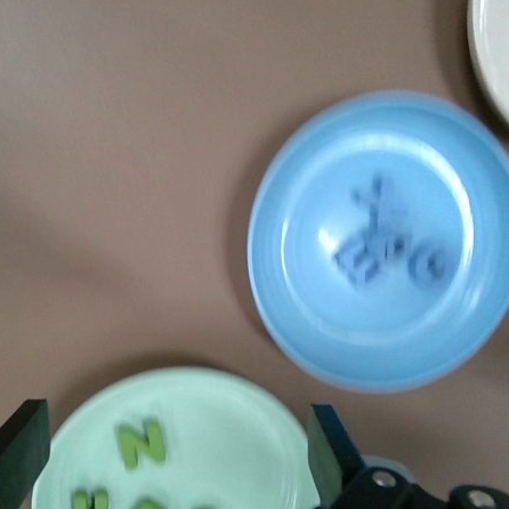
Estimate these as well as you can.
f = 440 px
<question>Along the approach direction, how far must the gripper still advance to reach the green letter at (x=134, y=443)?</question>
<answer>13.4cm from the fingertips.</answer>
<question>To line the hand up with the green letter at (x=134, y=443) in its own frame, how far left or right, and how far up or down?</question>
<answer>The gripper should go 4.1cm left and 7.9cm down.</answer>
